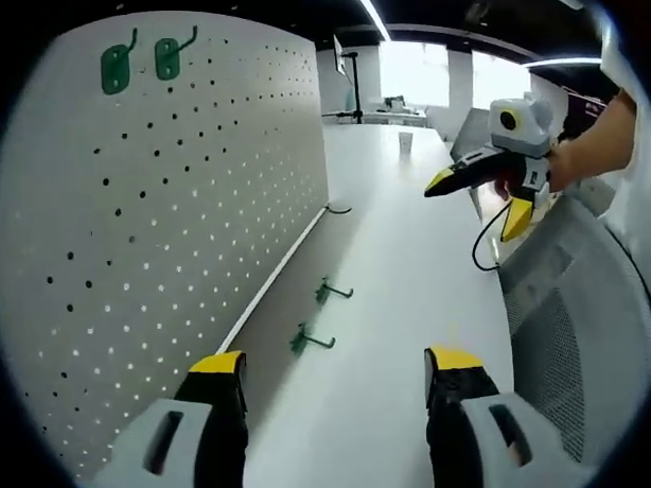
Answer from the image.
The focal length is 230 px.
Which one is closer to the lens, the spot at pixel <385, 384> or the spot at pixel <373, 127>, in this image? Answer in a sentence.
Answer: That's the spot at pixel <385, 384>.
Tell me how much more distant the spot at pixel <442, 198> is than the spot at pixel <313, 251>. Tell me briefly.
Answer: Just about 12.3 centimeters.
How much distance separates the camera from the spot at pixel <205, 265>? Answer in a sentence.
Answer: It's roughly 20.9 centimeters from the lens.
